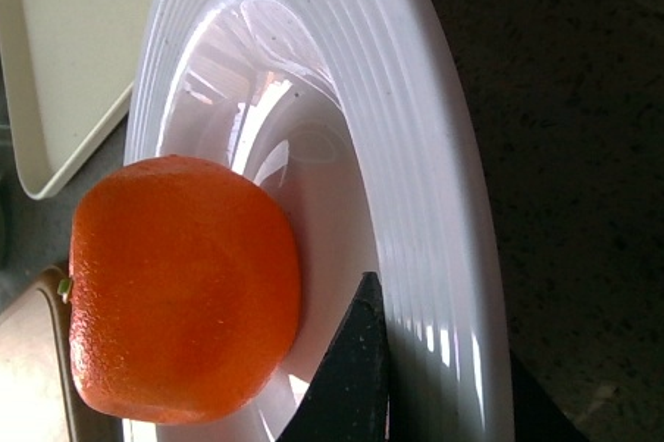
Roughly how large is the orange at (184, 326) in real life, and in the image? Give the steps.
Real span ≈ 6.9 cm
Edge pixels: (180, 425), (191, 157)
Span in the image = √((191 − 180)² + (425 − 157)²) = 268 px
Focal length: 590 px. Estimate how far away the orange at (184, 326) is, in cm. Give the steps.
Distance = focal length × real span ÷ span in the image = 590 × 6.9 ÷ 268 = 15.2 cm
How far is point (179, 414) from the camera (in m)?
0.14
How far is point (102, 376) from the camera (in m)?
0.14
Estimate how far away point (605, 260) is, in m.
0.12
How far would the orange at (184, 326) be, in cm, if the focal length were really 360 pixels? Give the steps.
Distance = focal length × real span ÷ span in the image = 360 × 6.9 ÷ 268 = 9.3 cm
